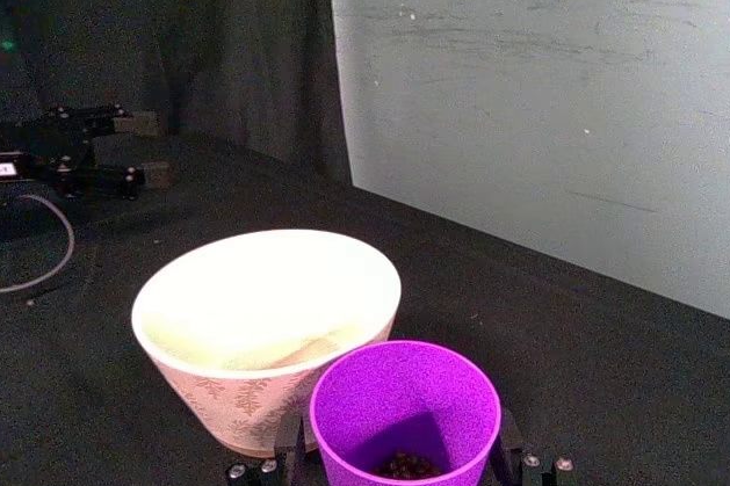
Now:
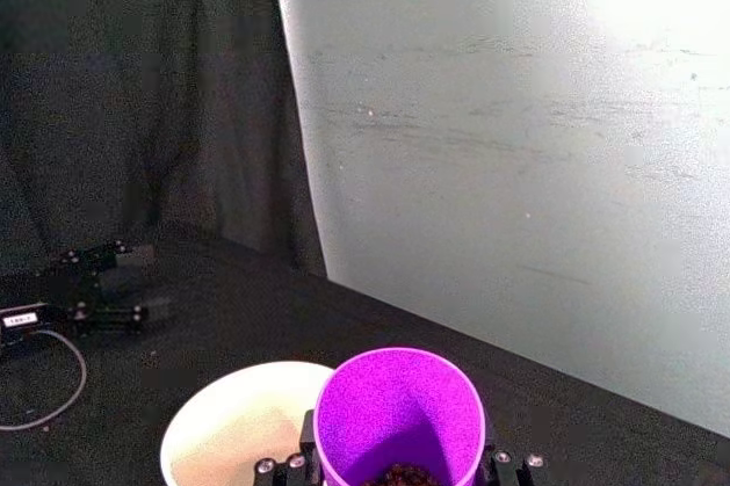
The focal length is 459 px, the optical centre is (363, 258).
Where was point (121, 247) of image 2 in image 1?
[119, 110]
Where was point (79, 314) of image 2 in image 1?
[62, 167]
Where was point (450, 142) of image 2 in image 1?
[503, 45]
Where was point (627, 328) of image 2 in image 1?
[694, 264]
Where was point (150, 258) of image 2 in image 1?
[153, 127]
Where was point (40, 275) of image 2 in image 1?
[21, 125]
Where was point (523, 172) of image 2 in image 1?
[587, 77]
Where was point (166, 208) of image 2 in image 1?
[188, 118]
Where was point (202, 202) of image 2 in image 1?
[226, 115]
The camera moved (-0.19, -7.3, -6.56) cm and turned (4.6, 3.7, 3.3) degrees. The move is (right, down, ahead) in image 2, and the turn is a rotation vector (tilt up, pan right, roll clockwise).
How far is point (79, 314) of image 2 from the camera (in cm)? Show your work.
Same point in image 1: (62, 167)
Lens distortion: small
Without the rotation = (62, 167) rotated by (-4.6, -3.7, -3.3) degrees = (18, 220)
Disparity in y = 220 − 314 = -94 px
Pixels from centre = 220 − 258 = -38 px
Depth = (focal length × move down − pixels from centre × move ahead) / disparity = (459 × (-7.3) − (-38) × (-6.56)) / (-94) = (-3350.7 − 249.28) / (-94) = -3599.98 / (-94) = 38.3 cm
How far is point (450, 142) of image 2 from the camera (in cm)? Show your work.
Same point in image 1: (503, 45)
Lens distortion: small
Without the rotation = (503, 45) rotated by (-4.6, -3.7, -3.3) degrees = (456, 85)
Disparity in y = 85 − 142 = -57 px
Pixels from centre = 85 − 258 = -173 px
Depth = (focal length × move down − pixels from centre × move ahead) / disparity = (459 × (-7.3) − (-173) × (-6.56)) / (-57) = (-3350.7 − 1134.88) / (-57) = -4485.58 / (-57) = 78.7 cm
